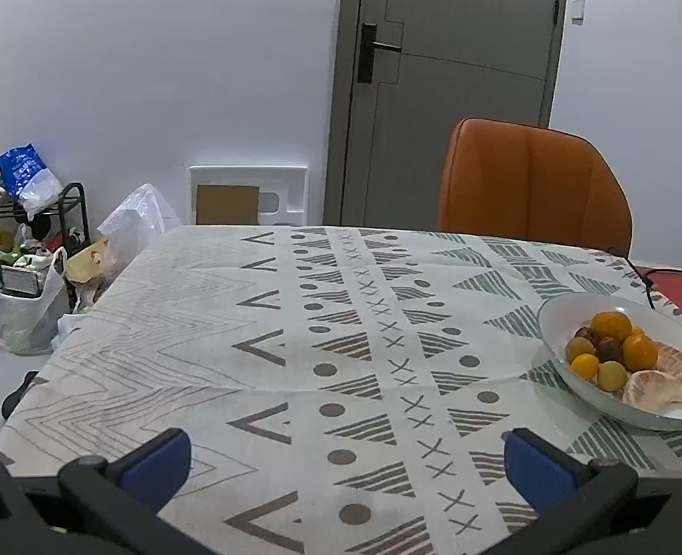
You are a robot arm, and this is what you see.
Operator: Please determine how far apart point (415, 373) and point (102, 356) are. (in centimetres)
Robot: about 26.1 cm
Operator: Calculate the distance from point (548, 393) to point (152, 136). (in centimetres)
Robot: about 174.4 cm
Operator: Say how much deeper point (152, 136) sits than point (618, 68). (in centimetres)
Robot: about 40.7 cm
Operator: How far is point (104, 93) from where the picture was taken (centimetres)?
Robot: about 160.3 cm
Operator: Please estimate how far point (104, 93) lies from point (342, 323). (in centimetres)
Robot: about 168.4 cm
Operator: Estimate depth: point (342, 323). (in centimetres)
Robot: about 42.7 cm
Operator: So how far away from us is point (415, 373) in this picture (centimetres)?
Robot: about 38.2 cm
